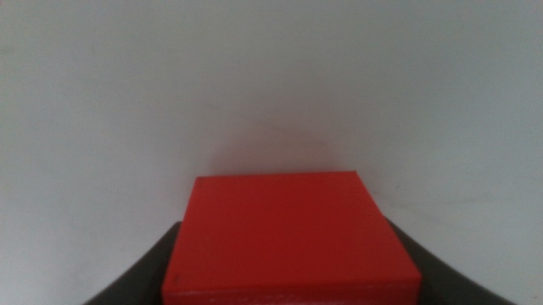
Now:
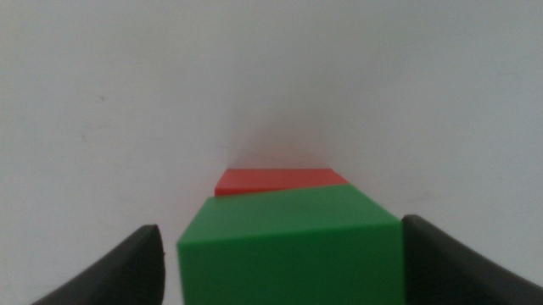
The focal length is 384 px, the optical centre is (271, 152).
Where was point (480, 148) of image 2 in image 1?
out of view
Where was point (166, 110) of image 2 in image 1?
[133, 38]
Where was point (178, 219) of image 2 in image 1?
[149, 203]
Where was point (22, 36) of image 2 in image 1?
out of view
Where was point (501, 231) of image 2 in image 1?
out of view
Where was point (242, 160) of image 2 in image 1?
[253, 129]
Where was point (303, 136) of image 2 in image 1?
[350, 102]
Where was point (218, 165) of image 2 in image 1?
[215, 134]
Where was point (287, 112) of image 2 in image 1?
[333, 62]
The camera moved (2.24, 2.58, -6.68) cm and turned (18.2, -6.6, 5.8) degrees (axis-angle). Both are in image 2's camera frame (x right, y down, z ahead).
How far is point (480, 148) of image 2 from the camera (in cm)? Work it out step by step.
Match in image 1: out of view, so can't triangulate
Depth by eye ≈ 18.1 cm
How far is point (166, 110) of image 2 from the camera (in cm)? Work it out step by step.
Match in image 1: (133, 38)
Lens distortion: small
Without the rotation = (133, 38) rotated by (-18.2, 6.6, -5.8) degrees = (181, 176)
Shift in y = 176 − 110 = 66 px
Pixels from centre = 176 − 152 = 24 px
Depth = (focal length × move down − pixels from centre × move ahead) ÷ shift = (384 × 2.58 − 24 × (-6.68)) ÷ 66 = (990.72 − (-160.32)) ÷ 66 = 1151.04 ÷ 66 = 17.4 cm
